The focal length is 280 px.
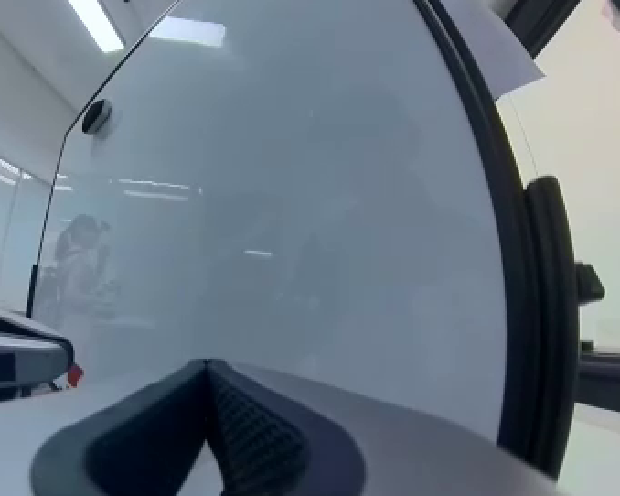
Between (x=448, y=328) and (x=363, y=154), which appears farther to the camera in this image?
(x=363, y=154)

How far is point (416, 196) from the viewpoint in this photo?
193 millimetres

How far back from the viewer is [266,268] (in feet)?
0.78

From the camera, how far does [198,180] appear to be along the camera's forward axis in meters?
0.30

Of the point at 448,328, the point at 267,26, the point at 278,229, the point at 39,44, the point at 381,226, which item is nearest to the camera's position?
the point at 448,328

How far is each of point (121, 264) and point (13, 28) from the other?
3.30 m

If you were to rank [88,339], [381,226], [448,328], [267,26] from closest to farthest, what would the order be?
[448,328] < [381,226] < [267,26] < [88,339]

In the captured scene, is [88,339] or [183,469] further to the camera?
[88,339]

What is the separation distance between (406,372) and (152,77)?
23.46 inches

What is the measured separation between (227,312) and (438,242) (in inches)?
7.13

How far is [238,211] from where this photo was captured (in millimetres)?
263

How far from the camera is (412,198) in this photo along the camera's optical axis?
0.635ft

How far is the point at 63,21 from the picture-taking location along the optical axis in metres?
1.34

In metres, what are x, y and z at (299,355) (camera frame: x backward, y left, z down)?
(-0.212, 0.006, 0.082)

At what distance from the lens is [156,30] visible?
46.4 cm

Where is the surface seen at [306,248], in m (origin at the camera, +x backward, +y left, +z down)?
(-0.225, 0.003, 0.000)

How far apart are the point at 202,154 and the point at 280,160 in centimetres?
12.0

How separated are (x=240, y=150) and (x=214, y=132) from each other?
0.191 feet

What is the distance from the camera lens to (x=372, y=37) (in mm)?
220

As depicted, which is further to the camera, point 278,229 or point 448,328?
point 278,229

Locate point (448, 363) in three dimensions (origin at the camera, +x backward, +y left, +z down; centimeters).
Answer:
(-16.9, -8.7, 6.8)

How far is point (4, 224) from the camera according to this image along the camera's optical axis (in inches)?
73.35

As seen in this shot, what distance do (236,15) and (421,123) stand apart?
1.066ft
